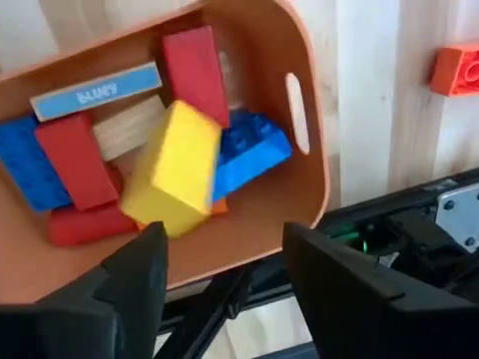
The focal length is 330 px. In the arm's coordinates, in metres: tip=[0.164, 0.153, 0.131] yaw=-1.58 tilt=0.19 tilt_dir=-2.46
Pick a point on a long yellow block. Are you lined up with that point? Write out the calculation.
Long yellow block: at (174, 171)
Spot straight below the gripper: (201, 142)
Error right in the image ≈ -0.017 m
Error up in the image ≈ -0.005 m
Image right, in the arm's axes = (cos(yaw), sin(yaw)) = (cos(-1.58), sin(-1.58)) = (-0.009, -1.000)
Image up, in the arm's axes = (-sin(yaw), cos(yaw)) = (1.000, -0.009)
Move = error right · image right + error up · image up = -0.017 · (-0.009, -1.000) + (-0.005) · (1.000, -0.009) = (-0.005, 0.017) m
Target = tip + move = (0.164, 0.153) + (-0.005, 0.017) = (0.159, 0.170) m
Distance to move = √((-0.005)² + 0.017²) = 0.018 m
Lined up (within 0.02 m)? 0.018 < 0.02, so yes
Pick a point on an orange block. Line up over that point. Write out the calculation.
Orange block: at (475, 65)
Spot straight below the gripper: (201, 142)
Error right in the image ≈ 0.199 m
Error up in the image ≈ 0.031 m
Image right, in the arm's axes = (cos(yaw), sin(yaw)) = (cos(-1.58), sin(-1.58)) = (-0.009, -1.000)
Image up, in the arm's axes = (-sin(yaw), cos(yaw)) = (1.000, -0.009)
Move = error right · image right + error up · image up = 0.199 · (-0.009, -1.000) + 0.031 · (1.000, -0.009) = (0.029, -0.199) m
Target = tip + move = (0.164, 0.153) + (0.029, -0.199) = (0.193, -0.046) m
Distance to move = √(0.029² + (-0.199)²) = 0.201 m
Lined up before the move (within 0.02 m)? 0.201 ≥ 0.02, so no
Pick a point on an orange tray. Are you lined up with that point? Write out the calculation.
Orange tray: at (269, 45)
Spot straight below the gripper: (201, 142)
Error right in the image ≈ 0.038 m
Error up in the image ≈ 0.048 m
Image right, in the arm's axes = (cos(yaw), sin(yaw)) = (cos(-1.58), sin(-1.58)) = (-0.009, -1.000)
Image up, in the arm's axes = (-sin(yaw), cos(yaw)) = (1.000, -0.009)
Move = error right · image right + error up · image up = 0.038 · (-0.009, -1.000) + 0.048 · (1.000, -0.009) = (0.048, -0.038) m
Target = tip + move = (0.164, 0.153) + (0.048, -0.038) = (0.212, 0.115) m
Distance to move = √(0.048² + (-0.038)²) = 0.061 m
Lined up (within 0.02 m)? 0.061 ≥ 0.02, so no
